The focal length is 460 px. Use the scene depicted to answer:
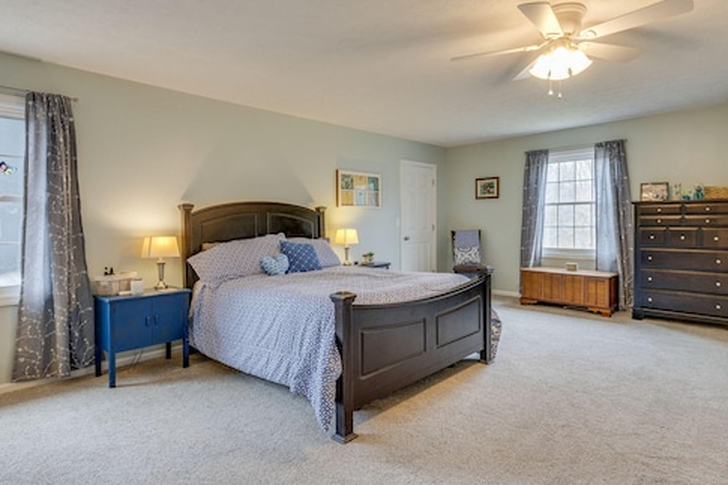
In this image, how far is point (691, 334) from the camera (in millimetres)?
4549

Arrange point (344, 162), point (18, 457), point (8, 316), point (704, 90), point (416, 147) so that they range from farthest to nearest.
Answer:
point (416, 147), point (344, 162), point (704, 90), point (8, 316), point (18, 457)

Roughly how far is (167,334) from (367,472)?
2267mm

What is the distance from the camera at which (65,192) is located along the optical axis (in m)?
3.58

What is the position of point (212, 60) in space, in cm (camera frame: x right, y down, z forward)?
(-115, -138, 350)

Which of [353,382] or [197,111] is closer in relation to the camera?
[353,382]

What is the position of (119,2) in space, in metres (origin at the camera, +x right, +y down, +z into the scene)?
(-1.36, -1.34, 2.57)

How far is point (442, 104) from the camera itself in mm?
4746

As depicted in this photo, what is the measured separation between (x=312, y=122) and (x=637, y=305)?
435 cm

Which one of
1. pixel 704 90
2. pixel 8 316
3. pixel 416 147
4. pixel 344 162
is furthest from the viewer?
pixel 416 147

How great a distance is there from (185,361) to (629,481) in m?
3.27

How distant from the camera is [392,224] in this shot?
661 cm

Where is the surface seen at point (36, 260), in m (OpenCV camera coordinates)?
(-2.41, 0.13, 3.50)

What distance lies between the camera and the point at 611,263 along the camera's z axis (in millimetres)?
5732

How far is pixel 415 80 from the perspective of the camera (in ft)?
12.9

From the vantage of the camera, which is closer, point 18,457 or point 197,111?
point 18,457

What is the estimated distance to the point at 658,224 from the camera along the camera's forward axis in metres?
4.96

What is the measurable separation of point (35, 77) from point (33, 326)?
1.87 metres

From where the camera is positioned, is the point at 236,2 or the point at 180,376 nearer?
the point at 236,2

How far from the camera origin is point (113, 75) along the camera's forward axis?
3.89 m

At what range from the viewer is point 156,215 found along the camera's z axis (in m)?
4.21

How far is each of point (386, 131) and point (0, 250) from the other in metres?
4.31

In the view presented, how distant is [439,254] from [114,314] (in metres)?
5.10
